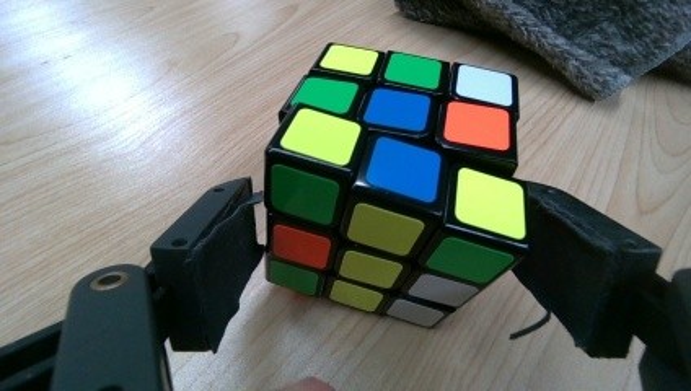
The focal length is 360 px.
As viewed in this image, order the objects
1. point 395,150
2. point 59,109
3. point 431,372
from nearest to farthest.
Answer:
point 395,150 → point 431,372 → point 59,109

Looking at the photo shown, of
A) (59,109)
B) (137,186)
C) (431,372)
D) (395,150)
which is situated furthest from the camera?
(59,109)

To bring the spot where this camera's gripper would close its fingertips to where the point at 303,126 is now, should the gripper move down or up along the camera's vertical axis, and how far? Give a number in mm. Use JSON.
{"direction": "up", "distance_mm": 22}

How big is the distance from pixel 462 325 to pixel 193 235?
0.089 metres

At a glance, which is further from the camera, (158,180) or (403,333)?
(158,180)

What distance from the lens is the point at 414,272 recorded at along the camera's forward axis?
79 mm

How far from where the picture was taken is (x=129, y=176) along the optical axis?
0.472 feet

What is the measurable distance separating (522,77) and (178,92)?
0.185 meters

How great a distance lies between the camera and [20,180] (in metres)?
0.140

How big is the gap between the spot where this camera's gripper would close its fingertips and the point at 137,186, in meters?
0.098

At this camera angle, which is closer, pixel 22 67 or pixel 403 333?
pixel 403 333

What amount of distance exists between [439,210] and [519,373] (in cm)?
7.5

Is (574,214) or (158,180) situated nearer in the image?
(574,214)

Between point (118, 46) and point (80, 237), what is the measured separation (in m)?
0.127

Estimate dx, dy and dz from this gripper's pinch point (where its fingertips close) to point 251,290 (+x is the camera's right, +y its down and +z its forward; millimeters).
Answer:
(-41, 24, 5)

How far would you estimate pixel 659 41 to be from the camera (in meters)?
0.183

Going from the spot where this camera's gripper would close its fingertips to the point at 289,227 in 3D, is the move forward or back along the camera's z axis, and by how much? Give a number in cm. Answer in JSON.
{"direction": "back", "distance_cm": 3.4}

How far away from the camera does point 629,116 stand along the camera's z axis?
18.1 centimetres

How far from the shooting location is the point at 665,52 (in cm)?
18.3

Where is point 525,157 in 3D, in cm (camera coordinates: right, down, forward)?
(8.2, -1.8, 16.0)

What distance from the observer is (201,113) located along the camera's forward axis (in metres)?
0.168

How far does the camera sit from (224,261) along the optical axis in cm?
7.5

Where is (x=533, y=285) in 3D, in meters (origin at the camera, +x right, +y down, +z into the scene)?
(0.046, 0.022, 0.086)

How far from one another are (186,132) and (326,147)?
0.116 meters

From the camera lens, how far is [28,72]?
181 millimetres

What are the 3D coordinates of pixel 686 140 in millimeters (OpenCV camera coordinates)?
(167, -27, 172)
